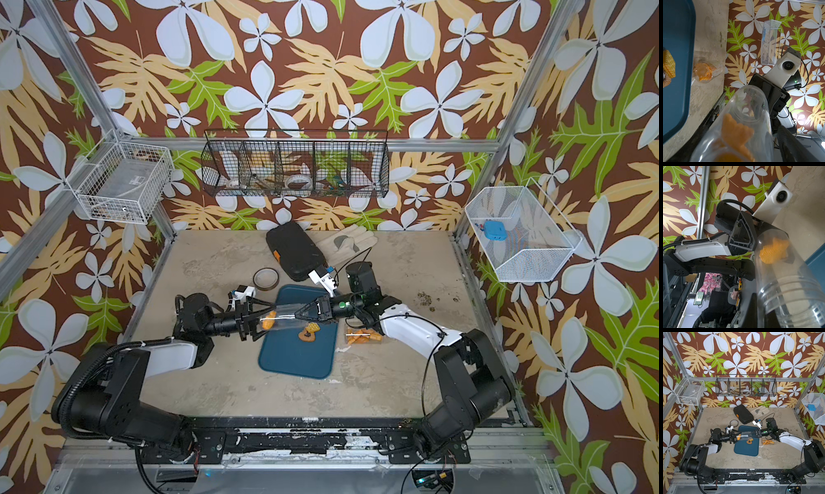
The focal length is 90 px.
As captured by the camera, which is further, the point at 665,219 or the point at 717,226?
the point at 665,219

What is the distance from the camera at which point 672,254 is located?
336 millimetres

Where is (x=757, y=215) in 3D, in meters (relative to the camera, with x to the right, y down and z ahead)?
(0.033, -0.068, 0.207)

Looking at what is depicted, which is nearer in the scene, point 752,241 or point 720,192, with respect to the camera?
point 752,241

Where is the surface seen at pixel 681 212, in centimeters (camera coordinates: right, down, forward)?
(-35.6, -19.0, 60.7)

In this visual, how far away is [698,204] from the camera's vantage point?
1.916 feet

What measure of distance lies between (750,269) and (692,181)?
0.52 m

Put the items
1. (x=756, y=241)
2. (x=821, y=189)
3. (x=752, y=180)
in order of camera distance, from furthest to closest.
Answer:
(x=752, y=180) > (x=821, y=189) > (x=756, y=241)

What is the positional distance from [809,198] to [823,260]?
0.22 meters

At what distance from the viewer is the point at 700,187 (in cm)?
54.0

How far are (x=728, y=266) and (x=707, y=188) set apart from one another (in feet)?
1.31

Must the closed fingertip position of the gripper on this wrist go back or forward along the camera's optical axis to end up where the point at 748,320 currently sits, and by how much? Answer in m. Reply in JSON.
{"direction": "back", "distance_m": 0.032}

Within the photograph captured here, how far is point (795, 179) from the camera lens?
393 mm

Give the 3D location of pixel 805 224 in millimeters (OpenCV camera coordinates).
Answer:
(215, -73, 289)

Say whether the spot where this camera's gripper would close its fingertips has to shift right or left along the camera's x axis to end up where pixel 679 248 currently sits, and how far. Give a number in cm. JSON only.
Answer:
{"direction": "left", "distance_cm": 22.0}

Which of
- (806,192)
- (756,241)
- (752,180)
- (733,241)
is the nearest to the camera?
(756,241)

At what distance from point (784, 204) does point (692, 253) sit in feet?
1.04

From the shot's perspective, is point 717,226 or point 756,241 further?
point 717,226

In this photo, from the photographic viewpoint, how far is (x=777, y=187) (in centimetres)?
16.0

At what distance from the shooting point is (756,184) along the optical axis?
1.757 ft

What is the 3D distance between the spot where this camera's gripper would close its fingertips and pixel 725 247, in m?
0.24

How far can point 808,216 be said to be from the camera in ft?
0.93

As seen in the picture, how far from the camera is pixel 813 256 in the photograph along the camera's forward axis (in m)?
0.23

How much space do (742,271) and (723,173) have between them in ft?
1.59

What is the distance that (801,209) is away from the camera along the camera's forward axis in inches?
12.58

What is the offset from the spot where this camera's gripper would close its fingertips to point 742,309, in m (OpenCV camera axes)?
(-0.023, 0.414, 0.648)

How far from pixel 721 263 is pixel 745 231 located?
300 mm
